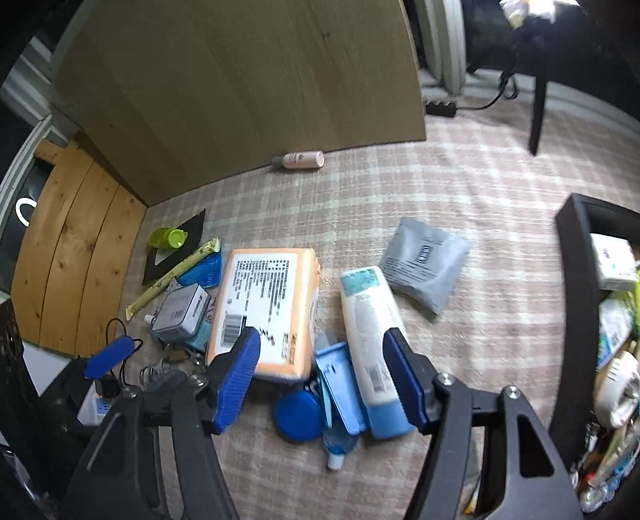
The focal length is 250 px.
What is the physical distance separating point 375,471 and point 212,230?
36.3 cm

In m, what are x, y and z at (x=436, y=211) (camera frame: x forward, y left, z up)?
(0.232, -0.120, 0.058)

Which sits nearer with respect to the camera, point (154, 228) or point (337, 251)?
point (337, 251)

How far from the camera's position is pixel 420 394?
2.71 inches

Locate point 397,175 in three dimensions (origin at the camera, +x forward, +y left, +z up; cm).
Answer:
(26.2, -8.9, 10.6)

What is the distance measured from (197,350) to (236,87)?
1.104 ft

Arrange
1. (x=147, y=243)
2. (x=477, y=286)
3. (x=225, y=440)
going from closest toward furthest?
(x=477, y=286) → (x=225, y=440) → (x=147, y=243)

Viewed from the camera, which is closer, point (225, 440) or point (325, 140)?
point (225, 440)

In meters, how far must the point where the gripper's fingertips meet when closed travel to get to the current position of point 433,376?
0.067

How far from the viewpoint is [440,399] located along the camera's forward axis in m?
0.066

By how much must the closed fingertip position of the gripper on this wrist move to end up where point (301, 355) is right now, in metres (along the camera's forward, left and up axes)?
(0.055, 0.016, -0.033)

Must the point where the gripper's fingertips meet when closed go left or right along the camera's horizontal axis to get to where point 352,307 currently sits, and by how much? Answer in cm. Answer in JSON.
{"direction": "right", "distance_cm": 2.5}

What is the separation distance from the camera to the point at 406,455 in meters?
0.163

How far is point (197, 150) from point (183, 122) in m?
0.056

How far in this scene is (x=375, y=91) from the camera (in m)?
0.216

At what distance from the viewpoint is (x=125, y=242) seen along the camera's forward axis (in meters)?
0.387

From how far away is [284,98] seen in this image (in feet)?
0.823

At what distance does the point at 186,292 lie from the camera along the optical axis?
287 mm

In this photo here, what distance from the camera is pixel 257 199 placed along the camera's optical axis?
0.323 metres

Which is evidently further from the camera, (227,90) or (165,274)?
(165,274)

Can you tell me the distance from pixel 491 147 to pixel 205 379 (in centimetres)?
35.8

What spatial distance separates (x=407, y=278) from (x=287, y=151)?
242 millimetres

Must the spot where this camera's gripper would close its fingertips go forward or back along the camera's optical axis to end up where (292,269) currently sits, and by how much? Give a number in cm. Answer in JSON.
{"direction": "forward", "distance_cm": 8.3}

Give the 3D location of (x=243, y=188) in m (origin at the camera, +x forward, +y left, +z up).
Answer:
(0.344, 0.116, 0.118)

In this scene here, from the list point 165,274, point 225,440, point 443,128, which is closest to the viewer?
point 225,440

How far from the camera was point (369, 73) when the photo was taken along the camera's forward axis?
0.197 meters

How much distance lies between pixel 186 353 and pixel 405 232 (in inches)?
11.95
